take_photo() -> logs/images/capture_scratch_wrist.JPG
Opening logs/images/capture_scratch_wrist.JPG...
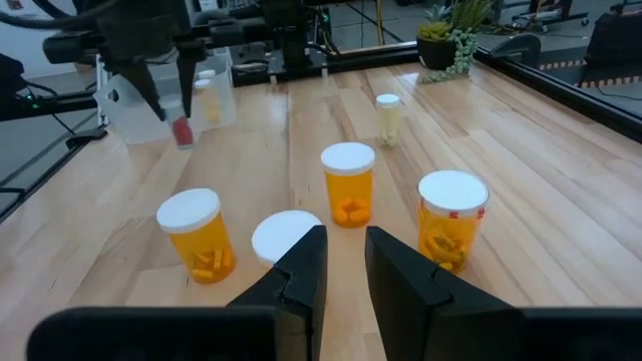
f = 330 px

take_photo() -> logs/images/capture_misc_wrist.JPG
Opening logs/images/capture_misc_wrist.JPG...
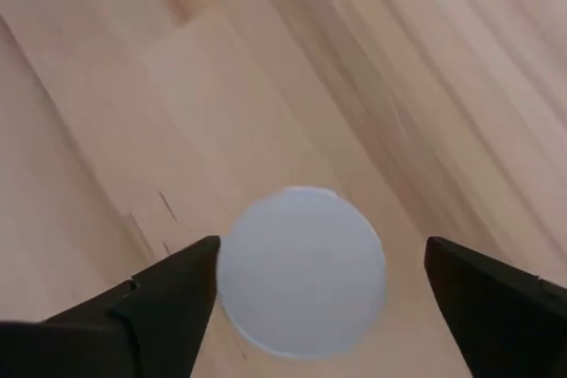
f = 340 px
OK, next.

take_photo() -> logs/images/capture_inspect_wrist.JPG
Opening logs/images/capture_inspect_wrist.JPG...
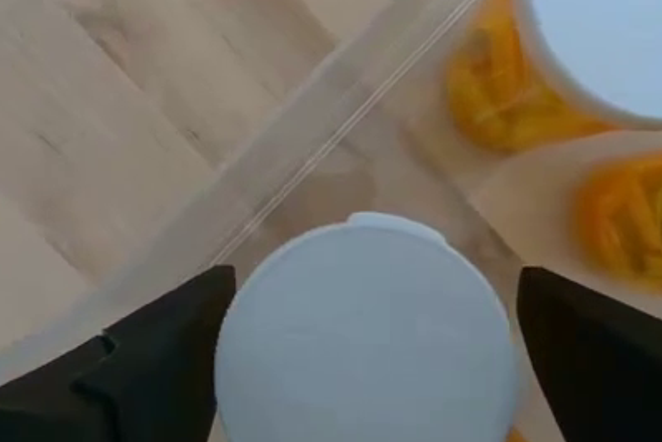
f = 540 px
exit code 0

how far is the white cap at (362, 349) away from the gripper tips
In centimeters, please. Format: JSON {"answer_cm": 3.1}
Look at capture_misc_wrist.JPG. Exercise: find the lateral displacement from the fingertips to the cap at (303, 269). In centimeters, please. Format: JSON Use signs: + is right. {"right_cm": -0.8}
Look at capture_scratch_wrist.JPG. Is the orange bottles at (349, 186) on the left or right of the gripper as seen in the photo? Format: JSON {"answer": "right"}
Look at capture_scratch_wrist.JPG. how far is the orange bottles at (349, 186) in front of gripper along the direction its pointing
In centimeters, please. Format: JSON {"answer_cm": 15.7}
